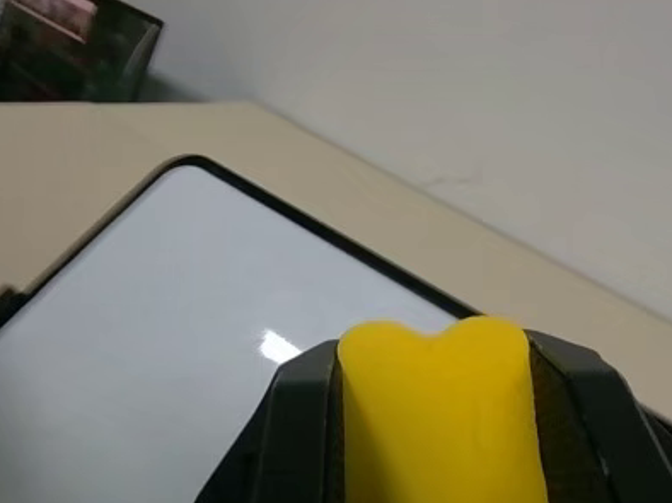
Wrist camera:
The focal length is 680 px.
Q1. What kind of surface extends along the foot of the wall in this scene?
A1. It is a flat, beige surface that resembles a tabletop.

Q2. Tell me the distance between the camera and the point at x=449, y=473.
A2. Approx. 3.3 in.

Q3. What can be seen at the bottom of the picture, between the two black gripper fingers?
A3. It is a yellow object with two rounded bumps along its top.

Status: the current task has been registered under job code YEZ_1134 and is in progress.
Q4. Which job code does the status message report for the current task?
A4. The reported job code is YEZ_1134.

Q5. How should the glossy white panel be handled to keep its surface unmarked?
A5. Hold it by its edges.

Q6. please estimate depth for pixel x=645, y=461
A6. Approx. 2.6 in.

